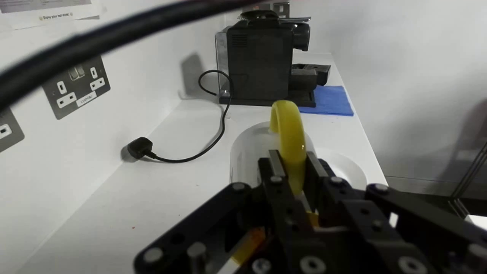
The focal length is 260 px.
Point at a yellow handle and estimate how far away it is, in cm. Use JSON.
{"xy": [286, 124], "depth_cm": 15.9}
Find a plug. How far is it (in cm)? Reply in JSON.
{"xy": [139, 147], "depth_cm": 58.5}
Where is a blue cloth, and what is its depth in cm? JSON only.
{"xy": [330, 94], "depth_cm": 90.3}
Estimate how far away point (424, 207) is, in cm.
10.4
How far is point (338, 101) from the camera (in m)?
0.86
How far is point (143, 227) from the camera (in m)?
0.44
